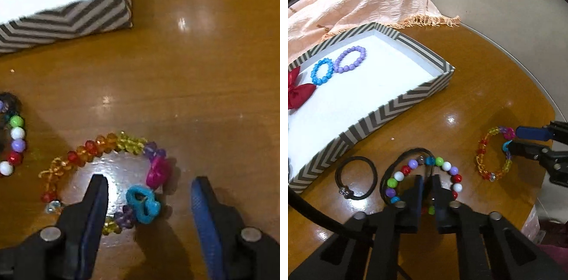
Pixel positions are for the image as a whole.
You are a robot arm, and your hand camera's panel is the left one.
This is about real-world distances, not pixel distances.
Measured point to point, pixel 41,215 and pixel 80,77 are 97 millimetres apart.
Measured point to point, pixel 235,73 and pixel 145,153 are 74 millimetres apart.
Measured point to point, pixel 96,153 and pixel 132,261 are 66 millimetres apart.
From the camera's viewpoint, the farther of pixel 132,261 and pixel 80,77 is pixel 80,77.
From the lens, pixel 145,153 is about 148 millimetres away.
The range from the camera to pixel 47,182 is 159 millimetres.
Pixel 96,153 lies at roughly 159 millimetres from the camera.
